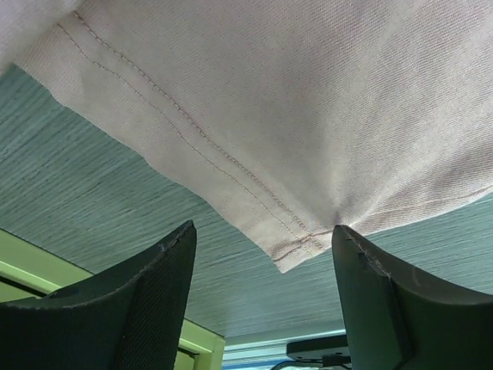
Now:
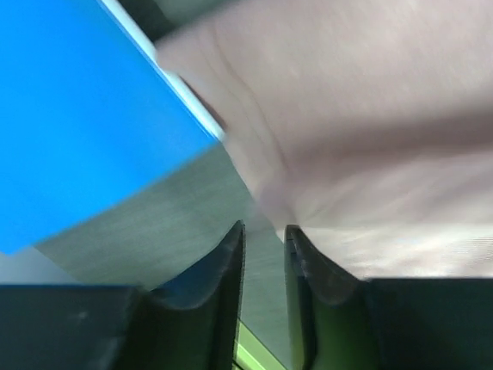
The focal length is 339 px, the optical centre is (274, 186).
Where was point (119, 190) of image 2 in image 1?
out of view
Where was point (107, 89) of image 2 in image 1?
out of view
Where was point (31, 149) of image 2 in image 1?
out of view
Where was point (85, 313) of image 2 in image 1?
on the gripper
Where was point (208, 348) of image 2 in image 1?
on the gripper
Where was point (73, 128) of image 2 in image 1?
out of view
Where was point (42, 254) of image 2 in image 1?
out of view
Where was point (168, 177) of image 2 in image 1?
out of view
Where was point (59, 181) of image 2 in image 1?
out of view
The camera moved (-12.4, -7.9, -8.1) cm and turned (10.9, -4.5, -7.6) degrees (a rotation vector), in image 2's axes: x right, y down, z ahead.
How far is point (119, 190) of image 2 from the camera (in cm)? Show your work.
In image 1: out of view, so can't triangulate
Depth ≈ 17.0 cm
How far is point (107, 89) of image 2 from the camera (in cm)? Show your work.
In image 1: out of view, so can't triangulate
Depth ≈ 13.7 cm
